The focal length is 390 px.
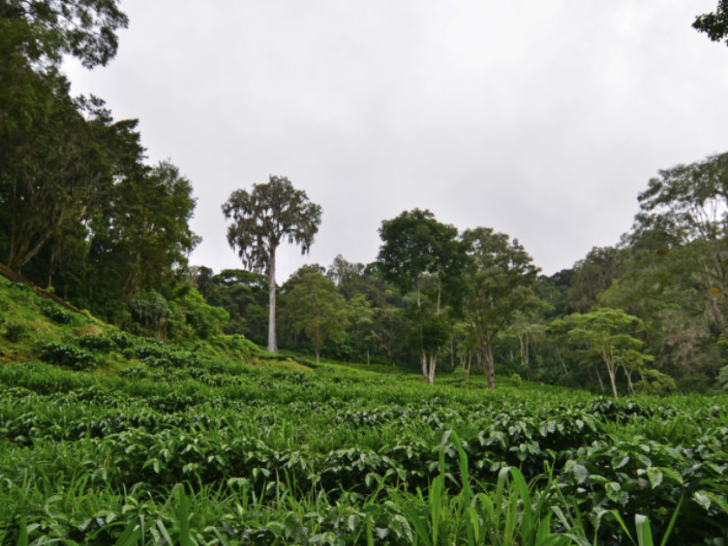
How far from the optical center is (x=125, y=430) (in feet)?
13.8

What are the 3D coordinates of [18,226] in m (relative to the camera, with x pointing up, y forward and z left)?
(2.13, 17.77, 15.91)

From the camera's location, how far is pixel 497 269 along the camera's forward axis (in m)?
24.5

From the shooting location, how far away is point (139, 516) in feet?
4.99

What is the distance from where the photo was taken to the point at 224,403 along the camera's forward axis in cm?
632

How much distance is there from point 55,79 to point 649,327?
140 feet

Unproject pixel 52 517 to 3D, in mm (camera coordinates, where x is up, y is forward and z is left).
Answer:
(-1095, 1728, 1394)

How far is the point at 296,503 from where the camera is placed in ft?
7.09

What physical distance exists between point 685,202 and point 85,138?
2884cm

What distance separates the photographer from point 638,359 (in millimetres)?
30221

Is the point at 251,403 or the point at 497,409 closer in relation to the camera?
the point at 497,409

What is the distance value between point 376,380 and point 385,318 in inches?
1590

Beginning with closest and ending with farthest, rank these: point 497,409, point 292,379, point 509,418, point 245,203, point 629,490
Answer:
point 629,490 → point 509,418 → point 497,409 → point 292,379 → point 245,203

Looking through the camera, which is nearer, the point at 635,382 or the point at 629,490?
the point at 629,490

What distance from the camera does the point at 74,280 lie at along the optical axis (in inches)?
761

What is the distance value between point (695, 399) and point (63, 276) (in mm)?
23952

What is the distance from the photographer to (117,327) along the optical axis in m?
17.1

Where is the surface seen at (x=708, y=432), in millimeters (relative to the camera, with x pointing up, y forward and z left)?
(-1097, 2724, -2358)

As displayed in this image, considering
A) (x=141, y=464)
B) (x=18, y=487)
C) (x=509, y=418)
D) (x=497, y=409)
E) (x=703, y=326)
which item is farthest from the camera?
(x=703, y=326)

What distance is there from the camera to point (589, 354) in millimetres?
38489

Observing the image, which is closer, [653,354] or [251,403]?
[251,403]

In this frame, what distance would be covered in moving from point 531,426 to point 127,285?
21.0 m

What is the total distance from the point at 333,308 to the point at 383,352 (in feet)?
59.1
